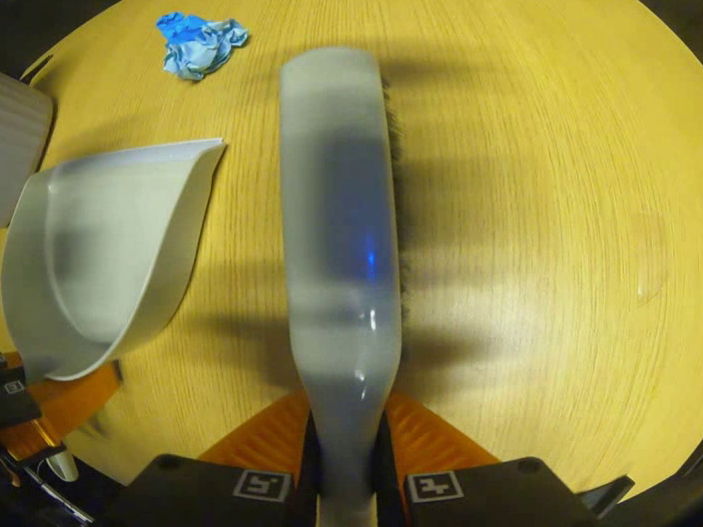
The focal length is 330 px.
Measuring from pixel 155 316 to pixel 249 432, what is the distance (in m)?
0.084

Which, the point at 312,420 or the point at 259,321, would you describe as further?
the point at 259,321

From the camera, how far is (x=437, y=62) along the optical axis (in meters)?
0.138

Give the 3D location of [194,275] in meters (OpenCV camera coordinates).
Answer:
(-0.086, 0.008, 0.159)

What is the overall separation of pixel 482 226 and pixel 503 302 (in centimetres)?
4.1

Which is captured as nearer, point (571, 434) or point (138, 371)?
point (571, 434)

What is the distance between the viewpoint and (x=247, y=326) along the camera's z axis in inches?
6.05

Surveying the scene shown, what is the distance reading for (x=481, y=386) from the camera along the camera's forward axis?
0.440 ft

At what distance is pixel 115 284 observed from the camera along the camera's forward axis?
167 mm

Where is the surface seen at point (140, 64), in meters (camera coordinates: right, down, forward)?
(-0.182, -0.195, 0.176)

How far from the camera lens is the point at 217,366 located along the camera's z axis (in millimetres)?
156

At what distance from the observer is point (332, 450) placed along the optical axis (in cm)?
10.1

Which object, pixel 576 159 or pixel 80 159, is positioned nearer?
pixel 576 159

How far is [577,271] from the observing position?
0.416 ft

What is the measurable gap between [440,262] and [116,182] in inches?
8.33

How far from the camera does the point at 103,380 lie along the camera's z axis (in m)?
0.149

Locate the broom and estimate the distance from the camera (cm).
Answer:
(340, 221), 10.9 cm

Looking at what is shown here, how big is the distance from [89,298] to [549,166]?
0.984 feet
